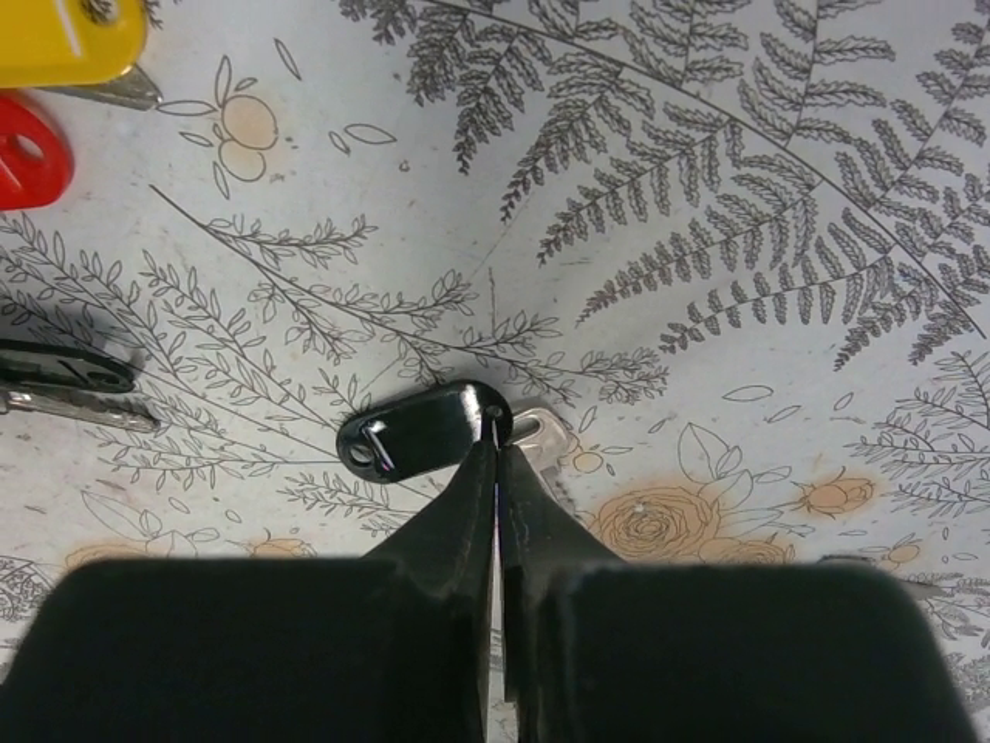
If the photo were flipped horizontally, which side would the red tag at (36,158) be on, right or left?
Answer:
right
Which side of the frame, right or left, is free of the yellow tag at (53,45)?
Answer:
right
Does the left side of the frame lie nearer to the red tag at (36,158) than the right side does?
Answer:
yes
